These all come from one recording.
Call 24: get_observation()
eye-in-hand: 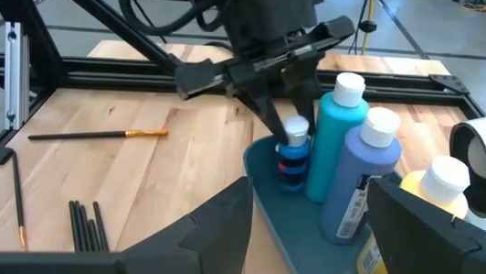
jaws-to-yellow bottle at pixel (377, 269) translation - right: 73 millimeters, down: 139 millimeters, forward: 124 millimeters
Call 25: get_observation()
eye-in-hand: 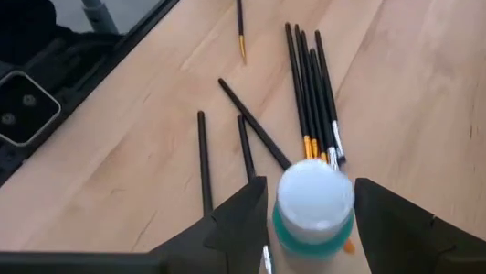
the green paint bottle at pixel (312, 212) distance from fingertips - 18 millimeters
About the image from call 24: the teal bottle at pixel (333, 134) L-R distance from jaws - right: 35 millimeters
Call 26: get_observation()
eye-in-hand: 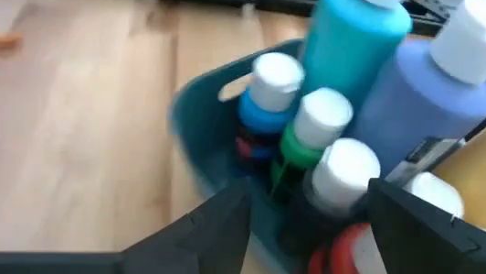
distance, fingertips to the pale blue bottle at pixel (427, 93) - 62 millimeters
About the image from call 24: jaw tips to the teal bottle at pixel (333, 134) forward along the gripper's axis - 182 millimeters
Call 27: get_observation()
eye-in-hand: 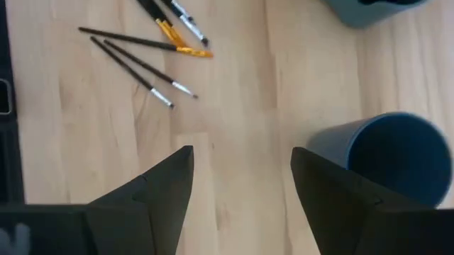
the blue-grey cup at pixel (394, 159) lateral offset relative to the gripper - right: 150 millimeters
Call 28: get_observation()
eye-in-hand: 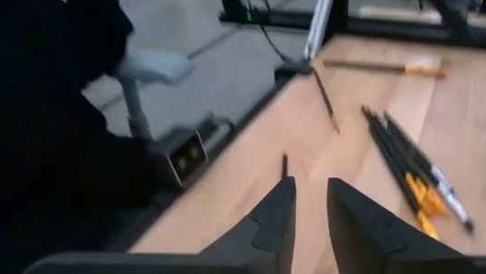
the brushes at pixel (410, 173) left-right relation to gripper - right
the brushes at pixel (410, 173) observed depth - 285 millimeters
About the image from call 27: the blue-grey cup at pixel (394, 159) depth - 217 millimeters
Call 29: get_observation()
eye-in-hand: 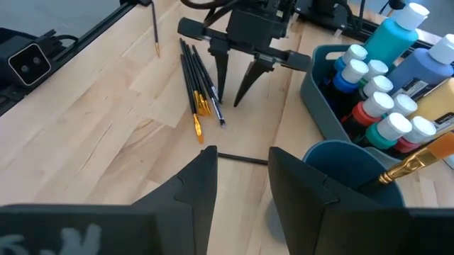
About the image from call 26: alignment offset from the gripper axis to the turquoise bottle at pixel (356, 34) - right: 23 millimeters, up: 60 millimeters
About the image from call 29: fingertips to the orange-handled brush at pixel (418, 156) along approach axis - 52 millimeters
